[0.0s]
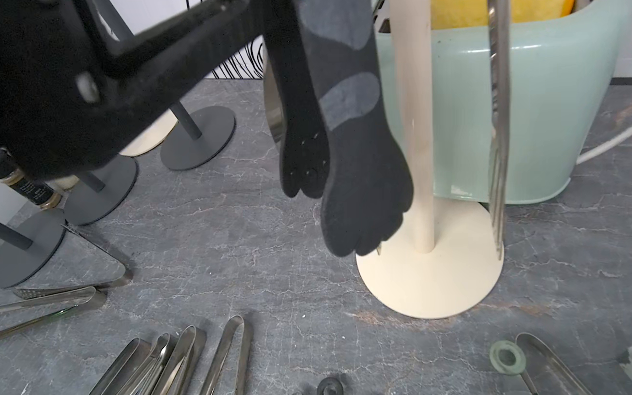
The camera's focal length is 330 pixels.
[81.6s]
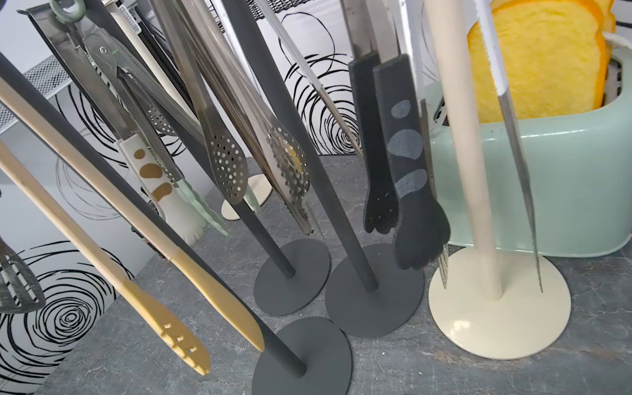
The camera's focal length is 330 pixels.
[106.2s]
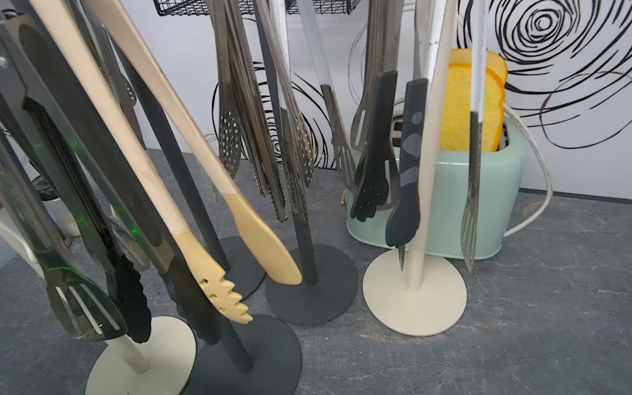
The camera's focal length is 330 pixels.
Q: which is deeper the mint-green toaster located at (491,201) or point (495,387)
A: mint-green toaster located at (491,201)
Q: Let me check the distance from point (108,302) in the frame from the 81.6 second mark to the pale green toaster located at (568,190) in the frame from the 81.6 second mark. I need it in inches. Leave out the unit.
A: 35.8
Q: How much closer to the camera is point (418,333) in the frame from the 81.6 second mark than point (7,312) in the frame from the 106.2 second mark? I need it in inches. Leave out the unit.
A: 5.8
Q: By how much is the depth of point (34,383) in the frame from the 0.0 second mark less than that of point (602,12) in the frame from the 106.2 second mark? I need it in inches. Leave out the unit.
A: 2.5
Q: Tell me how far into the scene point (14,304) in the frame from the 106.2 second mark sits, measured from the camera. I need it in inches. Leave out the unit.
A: 20.7
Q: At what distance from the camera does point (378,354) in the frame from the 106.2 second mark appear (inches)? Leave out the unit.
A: 15.2
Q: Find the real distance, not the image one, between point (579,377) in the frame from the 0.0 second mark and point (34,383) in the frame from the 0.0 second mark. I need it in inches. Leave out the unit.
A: 22.1
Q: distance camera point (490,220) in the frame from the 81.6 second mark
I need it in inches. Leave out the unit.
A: 11.3
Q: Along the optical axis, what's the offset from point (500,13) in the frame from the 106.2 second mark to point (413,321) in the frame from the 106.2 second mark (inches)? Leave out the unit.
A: -2.8
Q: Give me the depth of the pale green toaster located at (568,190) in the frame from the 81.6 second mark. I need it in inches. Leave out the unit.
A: 11.6
